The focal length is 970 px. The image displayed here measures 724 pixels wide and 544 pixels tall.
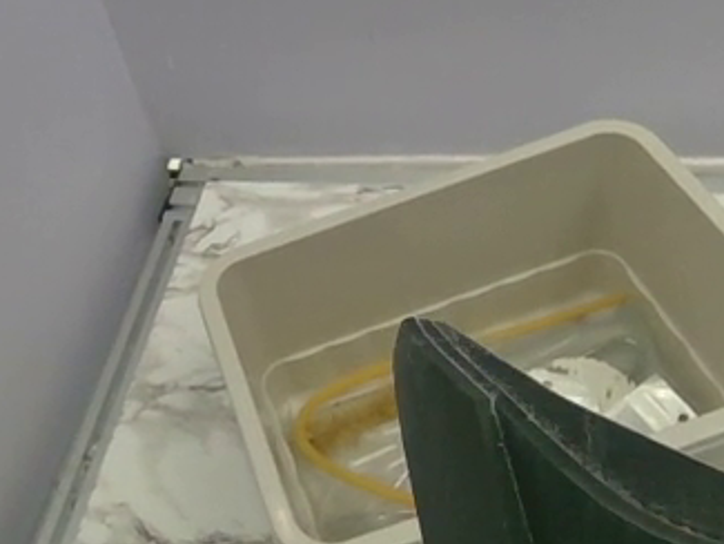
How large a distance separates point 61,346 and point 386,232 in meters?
0.273

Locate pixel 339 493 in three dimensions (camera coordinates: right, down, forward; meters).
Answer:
(-0.017, 0.143, 0.639)

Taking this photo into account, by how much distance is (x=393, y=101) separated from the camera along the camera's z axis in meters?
0.796

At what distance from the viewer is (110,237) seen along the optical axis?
0.781 m

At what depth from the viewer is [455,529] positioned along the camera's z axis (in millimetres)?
124

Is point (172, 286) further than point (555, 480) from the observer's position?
Yes

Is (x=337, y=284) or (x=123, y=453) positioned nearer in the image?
(x=337, y=284)

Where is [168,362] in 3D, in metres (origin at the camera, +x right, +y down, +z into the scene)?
(-0.148, 0.069, 0.726)

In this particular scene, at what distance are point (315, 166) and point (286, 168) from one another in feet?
0.088

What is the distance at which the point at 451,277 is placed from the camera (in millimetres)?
656

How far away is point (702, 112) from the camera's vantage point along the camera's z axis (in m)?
0.759

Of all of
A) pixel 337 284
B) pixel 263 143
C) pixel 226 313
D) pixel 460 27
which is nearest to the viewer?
pixel 226 313

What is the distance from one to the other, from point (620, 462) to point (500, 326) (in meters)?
0.593

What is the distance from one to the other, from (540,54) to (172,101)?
1.021ft

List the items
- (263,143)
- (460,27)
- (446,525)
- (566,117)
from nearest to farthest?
(446,525) → (460,27) → (566,117) → (263,143)

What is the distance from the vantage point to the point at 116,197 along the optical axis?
2.595 ft

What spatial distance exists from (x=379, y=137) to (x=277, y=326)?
25.8 centimetres

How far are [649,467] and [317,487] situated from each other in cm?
56.5

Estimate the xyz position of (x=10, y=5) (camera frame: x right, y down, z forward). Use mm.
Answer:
(-238, -181, 619)

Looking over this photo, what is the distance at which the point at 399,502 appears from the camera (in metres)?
0.618

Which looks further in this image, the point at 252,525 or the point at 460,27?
the point at 460,27

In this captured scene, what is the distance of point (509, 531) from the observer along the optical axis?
0.106 m

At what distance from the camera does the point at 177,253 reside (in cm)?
80.8
